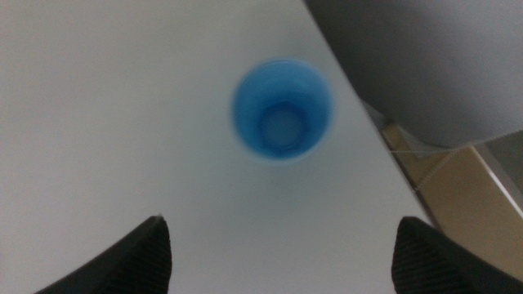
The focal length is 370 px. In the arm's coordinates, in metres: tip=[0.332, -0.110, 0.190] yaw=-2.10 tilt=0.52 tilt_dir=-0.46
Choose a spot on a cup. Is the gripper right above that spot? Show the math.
Cup: at (283, 110)
Going straight down, the gripper lands at: (278, 225)
Error right in the image ≈ 0.006 m
Error up in the image ≈ 0.097 m
Image right, in the arm's axes = (cos(yaw), sin(yaw)) = (cos(-2.10), sin(-2.10)) = (-0.505, -0.863)
Image up, in the arm's axes = (-sin(yaw), cos(yaw)) = (0.863, -0.505)
Move = error right × image right + error up × image up = 0.006 × (-0.505, -0.863) + 0.097 × (0.863, -0.505) = (0.081, -0.054) m
New position = tip + move = (0.332, -0.110) + (0.081, -0.054) = (0.413, -0.164) m
Distance to move = √(0.081² + (-0.054)²) = 0.097 m
Lined up (within 0.02 m)? 0.097 ≥ 0.02, so no
